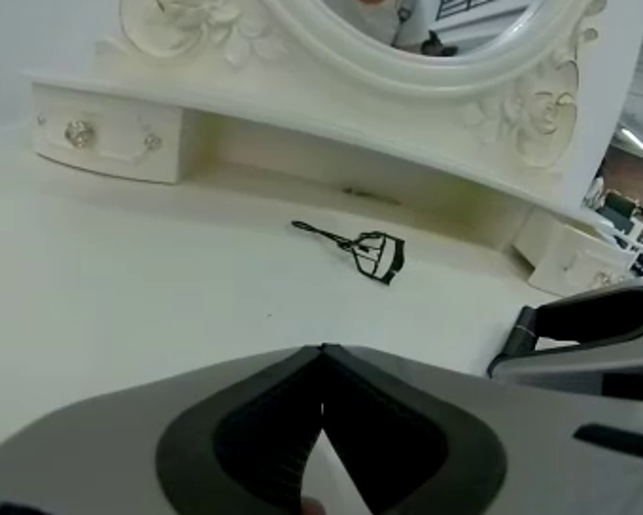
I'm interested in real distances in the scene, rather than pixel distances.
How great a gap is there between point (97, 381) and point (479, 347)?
217 mm

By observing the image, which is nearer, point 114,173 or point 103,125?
point 103,125

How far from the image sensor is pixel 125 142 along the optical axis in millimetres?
209

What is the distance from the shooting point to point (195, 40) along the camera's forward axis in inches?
9.88

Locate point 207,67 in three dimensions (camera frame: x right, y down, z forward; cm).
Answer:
(-13.5, -21.6, 27.1)

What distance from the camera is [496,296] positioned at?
0.25 metres

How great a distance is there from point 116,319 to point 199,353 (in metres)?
0.05

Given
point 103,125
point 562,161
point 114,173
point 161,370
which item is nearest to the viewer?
point 161,370

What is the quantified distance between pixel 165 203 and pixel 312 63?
0.22m

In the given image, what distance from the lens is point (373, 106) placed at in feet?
1.04

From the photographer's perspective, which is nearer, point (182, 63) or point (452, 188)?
point (182, 63)

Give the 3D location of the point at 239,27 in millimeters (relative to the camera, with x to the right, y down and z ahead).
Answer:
(-95, -255, 250)

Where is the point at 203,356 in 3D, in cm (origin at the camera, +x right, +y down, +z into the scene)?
(-5.5, 4.8, 13.0)

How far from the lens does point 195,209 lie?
0.751ft

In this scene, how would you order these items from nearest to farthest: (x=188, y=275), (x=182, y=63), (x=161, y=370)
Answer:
(x=161, y=370), (x=188, y=275), (x=182, y=63)

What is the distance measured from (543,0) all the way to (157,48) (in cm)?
52.3

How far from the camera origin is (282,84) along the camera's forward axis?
0.29m

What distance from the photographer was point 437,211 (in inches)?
15.72

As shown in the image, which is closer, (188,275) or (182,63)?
(188,275)

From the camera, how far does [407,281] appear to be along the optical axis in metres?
0.23

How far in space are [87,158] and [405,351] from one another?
0.986 ft

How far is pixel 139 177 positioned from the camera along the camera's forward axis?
230 millimetres

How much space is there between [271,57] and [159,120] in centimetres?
15.6
